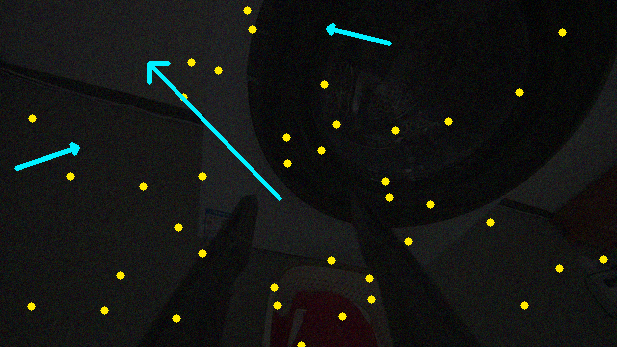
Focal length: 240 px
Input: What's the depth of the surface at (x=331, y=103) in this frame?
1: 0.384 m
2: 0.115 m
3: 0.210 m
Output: 1
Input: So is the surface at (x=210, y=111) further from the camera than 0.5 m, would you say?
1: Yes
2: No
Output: 2
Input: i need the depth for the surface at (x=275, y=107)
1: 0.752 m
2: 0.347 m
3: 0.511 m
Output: 2
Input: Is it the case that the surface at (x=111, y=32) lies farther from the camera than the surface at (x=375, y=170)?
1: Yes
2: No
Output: 1
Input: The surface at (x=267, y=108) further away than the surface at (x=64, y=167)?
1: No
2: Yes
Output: 1
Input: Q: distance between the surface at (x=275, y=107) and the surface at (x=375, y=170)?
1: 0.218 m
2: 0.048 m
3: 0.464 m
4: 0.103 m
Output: 1
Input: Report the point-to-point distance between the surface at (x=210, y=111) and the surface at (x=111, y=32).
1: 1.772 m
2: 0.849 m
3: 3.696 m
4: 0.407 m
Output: 2
